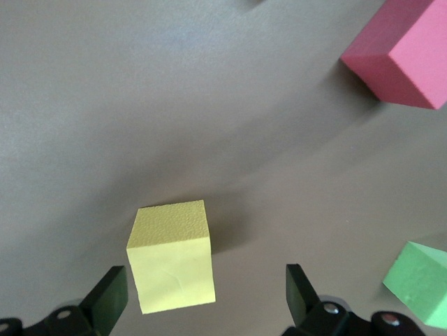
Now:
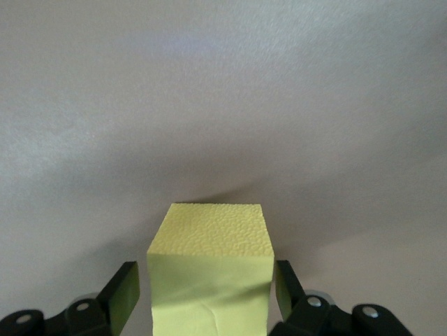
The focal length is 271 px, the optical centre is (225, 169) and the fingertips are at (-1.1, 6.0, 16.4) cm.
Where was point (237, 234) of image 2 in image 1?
[186, 225]
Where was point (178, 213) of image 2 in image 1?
[144, 216]
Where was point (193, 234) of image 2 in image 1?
[156, 230]
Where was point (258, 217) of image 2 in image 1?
[201, 210]
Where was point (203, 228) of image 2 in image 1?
[163, 224]
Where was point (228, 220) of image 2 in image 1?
[180, 216]
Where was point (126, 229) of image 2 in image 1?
[107, 233]
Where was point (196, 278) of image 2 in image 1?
[162, 258]
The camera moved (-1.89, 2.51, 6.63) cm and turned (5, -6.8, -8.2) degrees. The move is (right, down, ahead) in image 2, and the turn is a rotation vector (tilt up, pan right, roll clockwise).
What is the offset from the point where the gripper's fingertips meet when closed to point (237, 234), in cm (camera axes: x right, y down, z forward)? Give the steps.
Same point in image 1: (186, 225)
Lens distortion: small
Without the rotation = (186, 225) rotated by (-5, 6.8, 8.2) degrees = (209, 245)
Disparity in x = 209 - 237 = -28 px
Pixels from centre = 209 - 225 = -16 px
Depth = (focal length * move right - pixels from centre * move ahead) / disparity = (271 * (-1.89) - (-16) * 6.63) / (-28) = (-512.19 - (-106.08)) / (-28) = -406.11 / (-28) = 14.5 cm
Right of the camera = (x - centre x) * depth / focal length = (237 - 225) * 14.5 / 271 = 0.6 cm
Down from the camera = (y - centre y) * depth / focal length = (234 - 169) * 14.5 / 271 = 3.5 cm
Offset = (right, down, depth) - fingertips = (0.6, 3.5, 14.5) - (-1.1, 6.0, 16.4) = (1.7, -2.5, -1.9) cm
Between the fingers? no
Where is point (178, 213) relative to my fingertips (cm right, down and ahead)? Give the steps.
Same point in image 1: (144, 216)
Lens distortion: small
Without the rotation = (144, 216) rotated by (-5, 6.8, 8.2) degrees = (169, 229)
Disparity in y = 229 - 213 = 16 px
Pixels from centre = 229 - 169 = 60 px
Depth = (focal length * move down - pixels from centre * move ahead) / disparity = (271 * 2.51 - 60 * 6.63) / 16 = (680.21 - 397.8) / 16 = 282.41 / 16 = 17.7 cm
Right of the camera = (x - centre x) * depth / focal length = (178 - 225) * 17.7 / 271 = -3.1 cm
Down from the camera = (y - centre y) * depth / focal length = (213 - 169) * 17.7 / 271 = 2.9 cm
Offset = (right, down, depth) - fingertips = (-3.1, 2.9, 17.7) - (-1.1, 6.0, 16.4) = (-2.0, -3.1, 1.3) cm
Between the fingers? no
